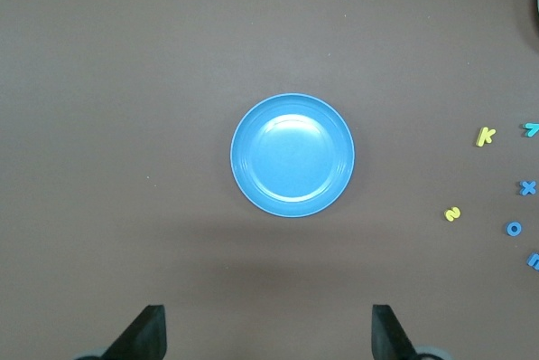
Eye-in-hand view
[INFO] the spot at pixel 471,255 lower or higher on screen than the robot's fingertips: higher
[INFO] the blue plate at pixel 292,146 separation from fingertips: 426 mm
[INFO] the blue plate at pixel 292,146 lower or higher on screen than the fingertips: higher
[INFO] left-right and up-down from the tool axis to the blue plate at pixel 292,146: 10 mm to the right / 80 mm up
